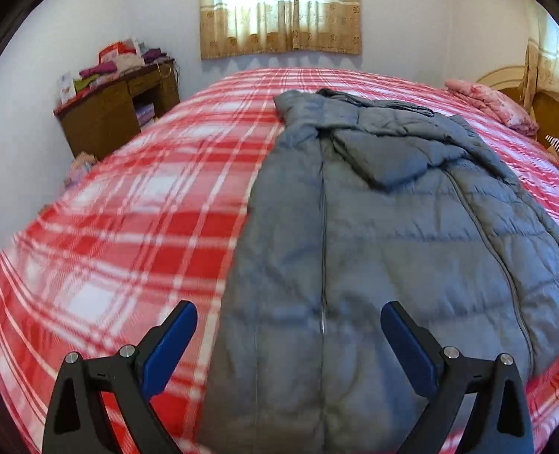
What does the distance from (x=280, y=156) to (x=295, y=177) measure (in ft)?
0.114

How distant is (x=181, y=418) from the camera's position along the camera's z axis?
9.5cm

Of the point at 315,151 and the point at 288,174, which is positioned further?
the point at 315,151

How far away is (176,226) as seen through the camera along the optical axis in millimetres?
215

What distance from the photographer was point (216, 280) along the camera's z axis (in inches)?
6.72

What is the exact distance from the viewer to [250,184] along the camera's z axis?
257 millimetres

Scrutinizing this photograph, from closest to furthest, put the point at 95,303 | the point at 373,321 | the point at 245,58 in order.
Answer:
the point at 373,321 → the point at 95,303 → the point at 245,58

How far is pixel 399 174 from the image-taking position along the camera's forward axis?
0.715ft

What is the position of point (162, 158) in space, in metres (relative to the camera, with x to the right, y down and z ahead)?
(-0.191, -0.113, 0.327)

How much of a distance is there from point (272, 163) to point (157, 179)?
17.6 cm

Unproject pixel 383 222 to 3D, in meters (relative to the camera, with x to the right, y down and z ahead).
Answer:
(0.088, -0.004, 0.179)

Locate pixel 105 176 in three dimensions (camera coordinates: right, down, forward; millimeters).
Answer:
(-316, -94, 317)

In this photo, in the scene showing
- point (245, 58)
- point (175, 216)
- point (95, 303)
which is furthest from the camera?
point (245, 58)

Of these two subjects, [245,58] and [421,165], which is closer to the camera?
[421,165]

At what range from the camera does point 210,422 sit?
8.7 cm

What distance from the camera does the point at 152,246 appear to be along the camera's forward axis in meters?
0.198

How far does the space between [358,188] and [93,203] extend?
36.3 centimetres

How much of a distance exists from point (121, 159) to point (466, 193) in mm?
562

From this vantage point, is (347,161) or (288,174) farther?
(347,161)

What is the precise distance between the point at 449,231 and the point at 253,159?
25.0 centimetres

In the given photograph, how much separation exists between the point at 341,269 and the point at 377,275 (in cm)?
2.6

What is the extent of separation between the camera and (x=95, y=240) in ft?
0.681

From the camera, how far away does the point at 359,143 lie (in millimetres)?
246
